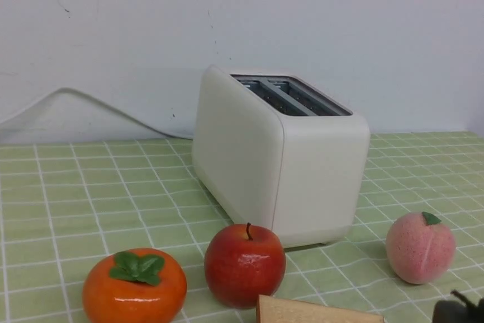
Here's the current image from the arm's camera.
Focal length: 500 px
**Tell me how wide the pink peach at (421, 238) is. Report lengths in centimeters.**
7.5 centimeters

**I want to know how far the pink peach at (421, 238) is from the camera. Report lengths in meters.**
The depth is 0.541 meters.

